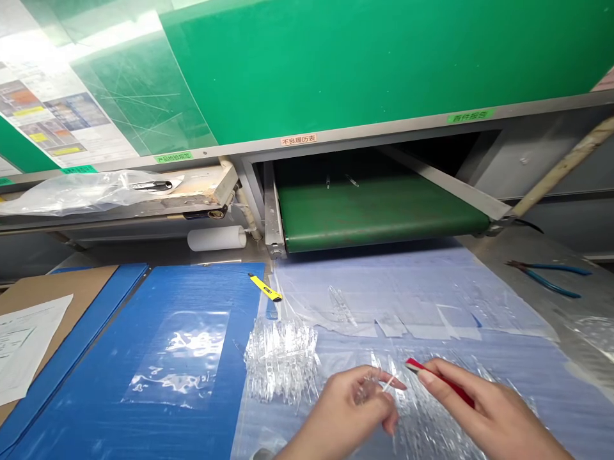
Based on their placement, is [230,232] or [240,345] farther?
[230,232]

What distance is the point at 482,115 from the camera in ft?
1.341

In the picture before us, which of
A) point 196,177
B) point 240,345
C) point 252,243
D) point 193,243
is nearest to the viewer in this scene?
point 240,345

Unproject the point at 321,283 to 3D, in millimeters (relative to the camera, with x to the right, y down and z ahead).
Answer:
(30, 171, 502)

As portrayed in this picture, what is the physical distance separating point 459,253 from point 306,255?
0.384 metres

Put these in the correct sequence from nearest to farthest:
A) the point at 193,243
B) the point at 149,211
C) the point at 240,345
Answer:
1. the point at 149,211
2. the point at 240,345
3. the point at 193,243

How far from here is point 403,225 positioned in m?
0.490

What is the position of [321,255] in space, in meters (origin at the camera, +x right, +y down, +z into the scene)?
(0.036, 0.095, 0.578)

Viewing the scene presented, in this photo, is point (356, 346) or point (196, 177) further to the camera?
point (196, 177)

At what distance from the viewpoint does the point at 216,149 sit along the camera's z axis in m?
0.395

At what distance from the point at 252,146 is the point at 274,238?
0.260 metres

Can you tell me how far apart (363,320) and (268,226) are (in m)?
0.328

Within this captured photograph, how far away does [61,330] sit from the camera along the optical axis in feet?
1.279

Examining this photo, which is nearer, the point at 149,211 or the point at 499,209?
the point at 149,211

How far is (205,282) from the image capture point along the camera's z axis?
51.3cm

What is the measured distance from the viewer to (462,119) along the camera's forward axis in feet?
1.354

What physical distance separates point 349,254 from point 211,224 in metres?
0.453

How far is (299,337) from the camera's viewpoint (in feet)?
1.204

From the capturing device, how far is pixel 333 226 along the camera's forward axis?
0.487 metres

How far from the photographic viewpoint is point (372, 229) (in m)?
0.482

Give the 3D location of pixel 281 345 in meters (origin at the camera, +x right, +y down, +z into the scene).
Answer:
(-0.046, 0.269, 0.348)

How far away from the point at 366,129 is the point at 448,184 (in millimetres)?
309

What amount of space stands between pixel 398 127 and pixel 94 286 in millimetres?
942
